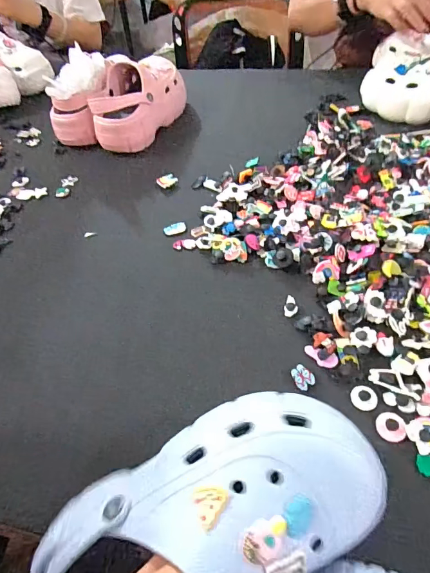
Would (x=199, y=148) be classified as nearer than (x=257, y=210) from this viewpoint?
No

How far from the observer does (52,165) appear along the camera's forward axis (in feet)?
2.378

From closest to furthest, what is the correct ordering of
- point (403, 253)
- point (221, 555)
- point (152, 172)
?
1. point (221, 555)
2. point (403, 253)
3. point (152, 172)

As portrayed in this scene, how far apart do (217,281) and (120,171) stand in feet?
1.007

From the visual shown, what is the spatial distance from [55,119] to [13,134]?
0.132 m

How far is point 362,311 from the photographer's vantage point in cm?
44.6

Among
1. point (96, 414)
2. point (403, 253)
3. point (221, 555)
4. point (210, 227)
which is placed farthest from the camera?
point (210, 227)

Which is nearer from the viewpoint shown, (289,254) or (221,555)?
(221,555)

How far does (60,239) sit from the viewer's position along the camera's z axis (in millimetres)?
584

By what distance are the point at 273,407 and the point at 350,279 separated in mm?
248

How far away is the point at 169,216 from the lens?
23.75 inches

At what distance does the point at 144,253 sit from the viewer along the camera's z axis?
1.837 feet

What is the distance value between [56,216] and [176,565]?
0.528 m

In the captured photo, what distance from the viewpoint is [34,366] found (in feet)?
1.539

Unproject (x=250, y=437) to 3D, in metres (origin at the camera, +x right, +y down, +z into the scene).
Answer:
(0.023, 0.099, 0.265)

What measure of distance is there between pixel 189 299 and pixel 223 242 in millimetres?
92

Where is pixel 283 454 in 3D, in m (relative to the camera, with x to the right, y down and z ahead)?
(0.043, 0.106, 0.254)

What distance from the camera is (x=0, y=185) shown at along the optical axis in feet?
2.267

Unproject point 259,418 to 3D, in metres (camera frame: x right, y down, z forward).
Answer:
(0.030, 0.090, 0.273)

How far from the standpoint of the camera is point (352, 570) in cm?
24.9

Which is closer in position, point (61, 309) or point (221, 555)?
point (221, 555)

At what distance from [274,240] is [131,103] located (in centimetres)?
38.1

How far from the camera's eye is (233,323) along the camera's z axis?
1.561 feet
